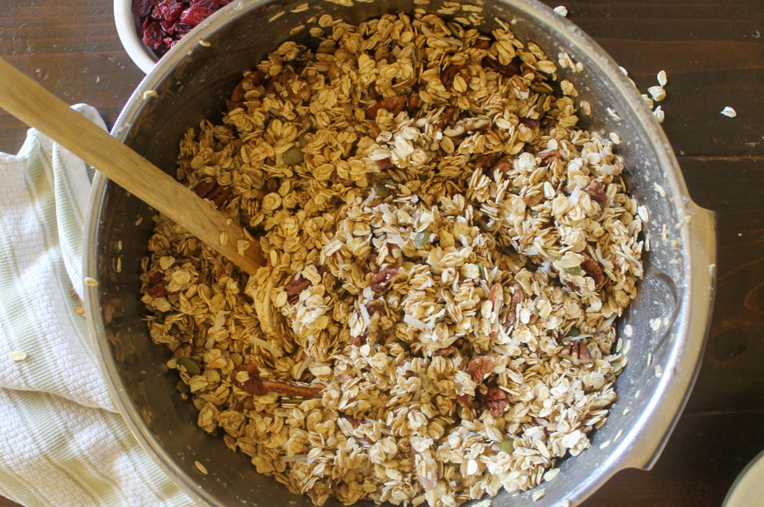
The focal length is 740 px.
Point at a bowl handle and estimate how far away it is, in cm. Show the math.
Position in the image: (692, 336)
Edge pixels: (650, 467), (715, 214)
Apparent span = √((715 - 650)² + (467 - 214)²) = 261 px
True span ≈ 11.7 cm
Depth = focal length × true span / apparent span = 740 × 11.7 / 261 = 33.2 cm
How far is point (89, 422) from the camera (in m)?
0.40
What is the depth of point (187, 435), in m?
0.37
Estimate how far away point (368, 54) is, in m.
0.38
